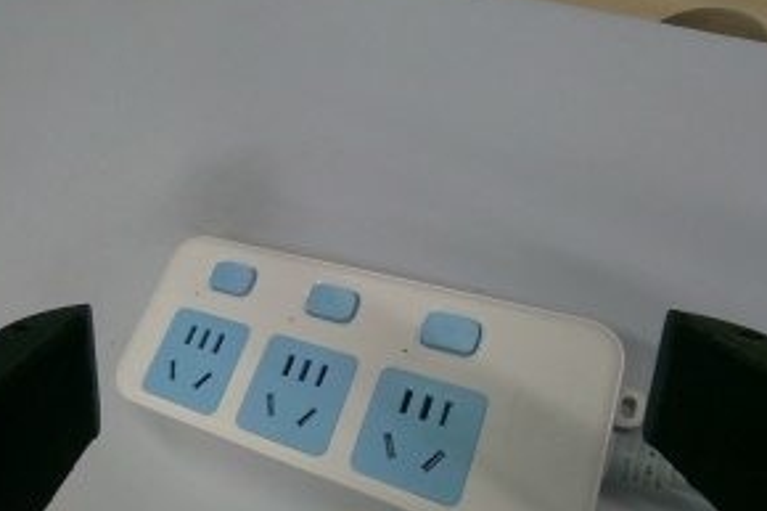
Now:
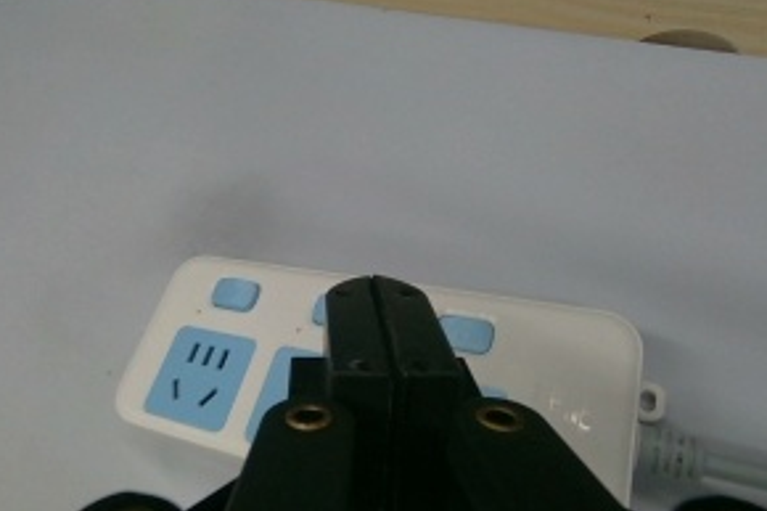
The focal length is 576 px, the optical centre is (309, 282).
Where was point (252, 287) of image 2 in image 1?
[249, 272]
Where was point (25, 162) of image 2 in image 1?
[34, 120]
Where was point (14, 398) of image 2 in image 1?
hidden
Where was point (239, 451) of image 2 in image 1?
[230, 435]
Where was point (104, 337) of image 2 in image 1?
[109, 306]
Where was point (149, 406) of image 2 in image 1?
[147, 385]
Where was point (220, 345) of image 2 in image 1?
[216, 329]
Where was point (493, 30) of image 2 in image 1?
[512, 1]
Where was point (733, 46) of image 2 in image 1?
[765, 28]
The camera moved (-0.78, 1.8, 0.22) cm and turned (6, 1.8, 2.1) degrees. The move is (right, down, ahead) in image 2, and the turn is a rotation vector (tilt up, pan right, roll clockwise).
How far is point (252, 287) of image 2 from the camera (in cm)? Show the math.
In image 1: (249, 272)
Lens distortion: small
Corrected for the turn = (249, 272) rotated by (-6, -1.8, -2.1) degrees = (231, 335)
Shift in y = 335 − 287 = 48 px
Pixels from centre = 335 − 282 = 53 px
Depth = (focal length × move down − pixels from centre × move ahead) ÷ shift = (576 × 1.8 − 53 × 0.22) ÷ 48 = (1036.8 − 11.66) ÷ 48 = 1025.14 ÷ 48 = 21.4 cm
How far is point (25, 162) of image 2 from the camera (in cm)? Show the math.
In image 1: (34, 120)
Lens distortion: small
Corrected for the turn = (34, 120) rotated by (-6, -1.8, -2.1) degrees = (13, 192)
Shift in y = 192 − 162 = 30 px
Pixels from centre = 192 − 282 = -90 px
Depth = (focal length × move down − pixels from centre × move ahead) ÷ shift = (576 × 1.8 − (-90) × 0.22) ÷ 30 = (1036.8 − (-19.8)) ÷ 30 = 1056.6 ÷ 30 = 35.2 cm
